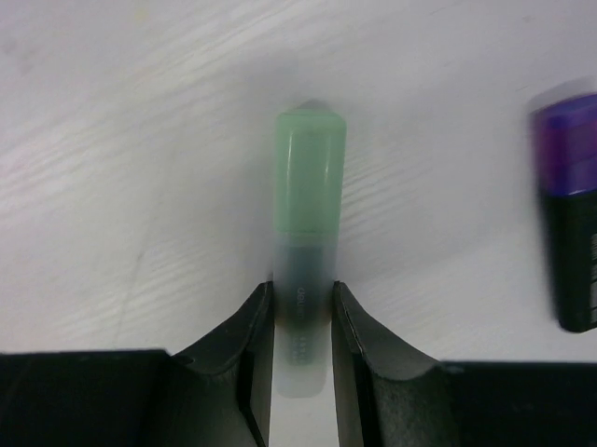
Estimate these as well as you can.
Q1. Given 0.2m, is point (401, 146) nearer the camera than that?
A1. yes

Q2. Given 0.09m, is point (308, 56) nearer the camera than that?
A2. no

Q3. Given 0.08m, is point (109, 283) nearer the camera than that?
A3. no

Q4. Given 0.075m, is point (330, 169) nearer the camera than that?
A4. no

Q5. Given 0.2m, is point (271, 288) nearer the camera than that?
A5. yes

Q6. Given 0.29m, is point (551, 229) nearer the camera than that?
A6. yes

